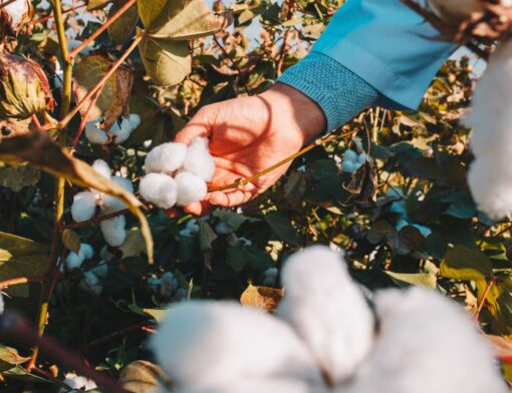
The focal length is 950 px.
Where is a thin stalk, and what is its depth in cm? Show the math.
Position in the image: (282, 162)
Opposite edges: (208, 190), (358, 128)
Size in the image = √((358 − 208)² + (190 − 128)²) = 162 px
Real size ≈ 15.2 cm
Distance = focal length × real size / size in the image = 950 × 15.2 / 162 = 89.1 cm
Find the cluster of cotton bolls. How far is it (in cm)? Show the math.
Position in the image: (104, 206)
Opposite edges: (95, 160), (110, 245)
Size in the image = √((110 − 95)² + (245 − 160)²) = 86 px
Real size ≈ 8.1 cm
Distance = focal length × real size / size in the image = 950 × 8.1 / 86 = 89.5 cm
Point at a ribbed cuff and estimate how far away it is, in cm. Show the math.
Position in the image: (330, 87)
Opposite edges: (292, 66), (365, 107)
Size in the image = √((365 − 292)² + (107 − 66)²) = 84 px
Real size ≈ 9.2 cm
Distance = focal length × real size / size in the image = 950 × 9.2 / 84 = 104.0 cm
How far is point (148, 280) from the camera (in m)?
1.164
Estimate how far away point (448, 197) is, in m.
1.074
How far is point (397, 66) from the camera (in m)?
1.026
